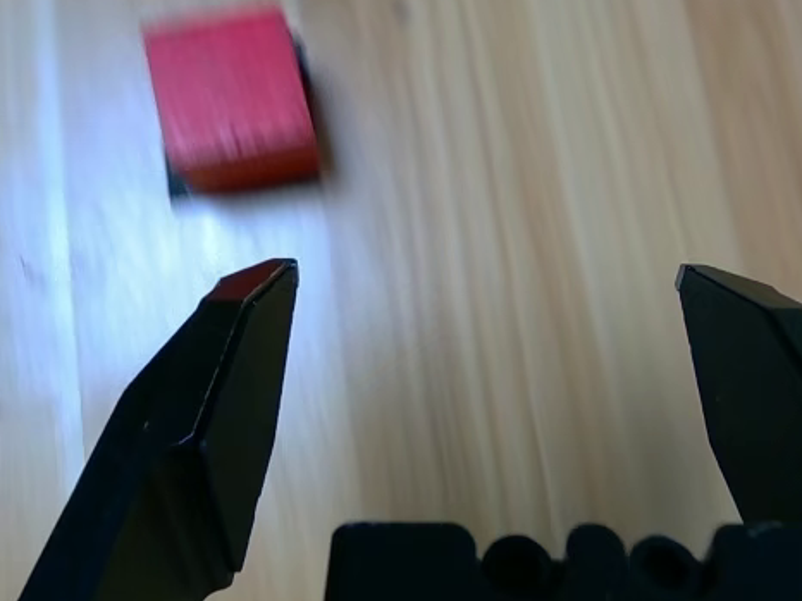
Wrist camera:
How far from the camera would you say the red block seen at column 224, row 71 is, in mm?

186

20 mm wide hole, the red block seen at column 224, row 71 pass or not

nope

